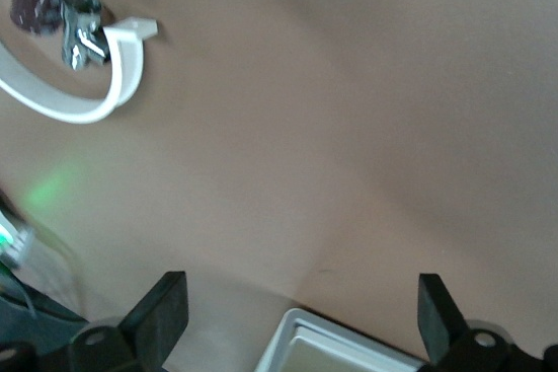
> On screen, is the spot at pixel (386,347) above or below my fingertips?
below
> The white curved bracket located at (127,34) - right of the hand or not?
no
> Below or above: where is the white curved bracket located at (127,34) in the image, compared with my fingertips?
above
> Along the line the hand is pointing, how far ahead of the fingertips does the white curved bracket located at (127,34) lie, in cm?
10.8
